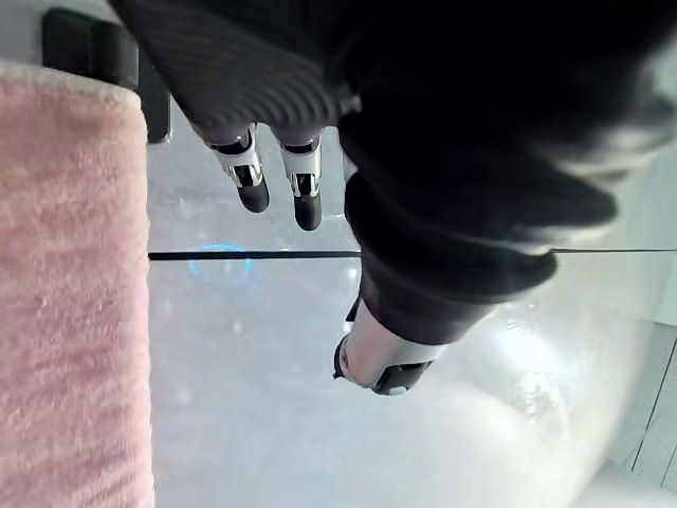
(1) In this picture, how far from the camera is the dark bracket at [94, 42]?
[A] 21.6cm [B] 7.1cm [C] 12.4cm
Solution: [C]
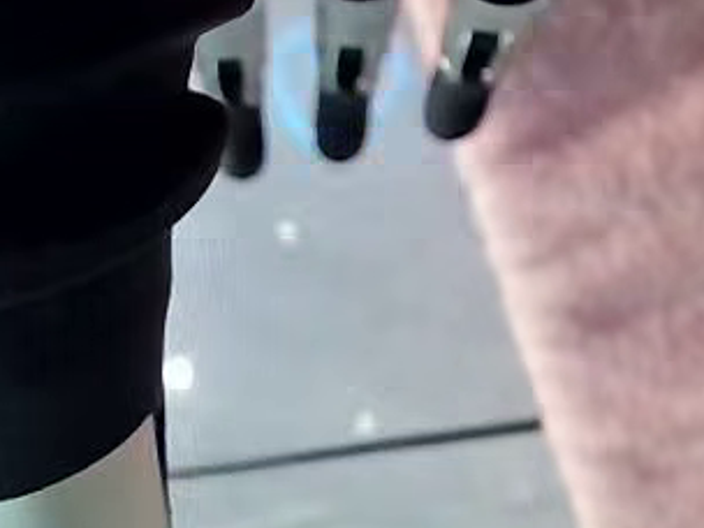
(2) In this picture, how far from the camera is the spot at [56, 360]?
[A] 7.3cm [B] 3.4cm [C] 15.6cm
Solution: [A]
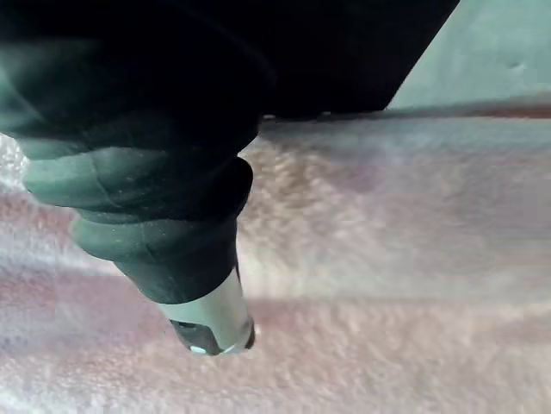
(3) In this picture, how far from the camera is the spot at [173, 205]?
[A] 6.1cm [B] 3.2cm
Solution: [A]
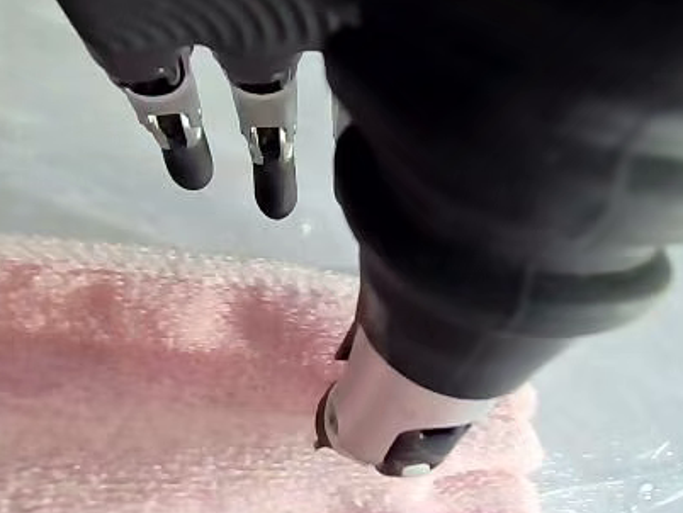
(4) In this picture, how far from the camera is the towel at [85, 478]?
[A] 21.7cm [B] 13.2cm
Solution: [B]
